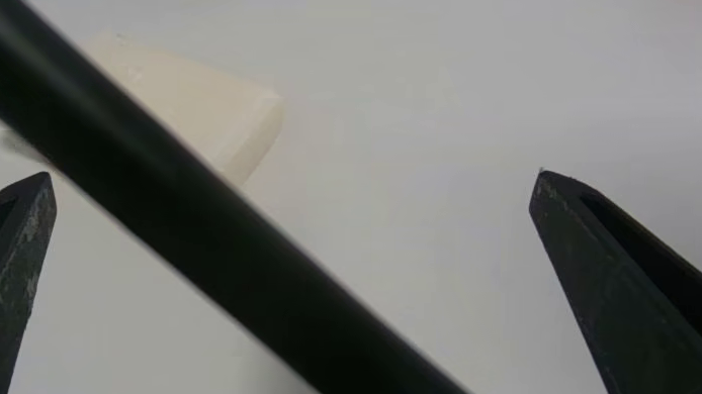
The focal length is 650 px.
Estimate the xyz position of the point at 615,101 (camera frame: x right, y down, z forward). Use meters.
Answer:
(0.111, -0.041, 0.301)

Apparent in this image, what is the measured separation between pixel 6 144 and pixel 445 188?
17.4 centimetres

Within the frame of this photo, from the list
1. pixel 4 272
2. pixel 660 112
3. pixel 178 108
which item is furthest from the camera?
pixel 660 112

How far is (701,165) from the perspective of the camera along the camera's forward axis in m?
0.277

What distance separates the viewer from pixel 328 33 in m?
0.319

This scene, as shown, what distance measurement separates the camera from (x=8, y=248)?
0.299 feet

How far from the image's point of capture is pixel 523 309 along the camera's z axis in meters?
0.219

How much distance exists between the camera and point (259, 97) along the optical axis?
0.798 feet

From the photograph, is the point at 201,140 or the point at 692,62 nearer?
the point at 201,140

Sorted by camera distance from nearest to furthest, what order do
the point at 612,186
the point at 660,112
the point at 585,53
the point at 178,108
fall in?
the point at 178,108, the point at 612,186, the point at 660,112, the point at 585,53

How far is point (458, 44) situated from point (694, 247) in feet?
0.441

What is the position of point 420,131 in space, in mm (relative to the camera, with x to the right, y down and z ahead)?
(27, -26, 275)

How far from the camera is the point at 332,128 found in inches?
10.66

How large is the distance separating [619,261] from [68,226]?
0.181 metres

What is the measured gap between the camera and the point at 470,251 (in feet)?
0.768

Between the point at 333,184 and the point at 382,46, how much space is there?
95mm

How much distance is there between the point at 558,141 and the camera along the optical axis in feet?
0.916

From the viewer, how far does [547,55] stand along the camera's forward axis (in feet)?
1.054

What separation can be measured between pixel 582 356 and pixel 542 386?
0.018 meters

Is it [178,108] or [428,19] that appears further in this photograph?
[428,19]

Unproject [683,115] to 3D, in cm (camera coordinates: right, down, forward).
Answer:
(13.6, -3.4, 29.8)

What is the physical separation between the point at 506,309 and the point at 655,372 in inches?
4.92
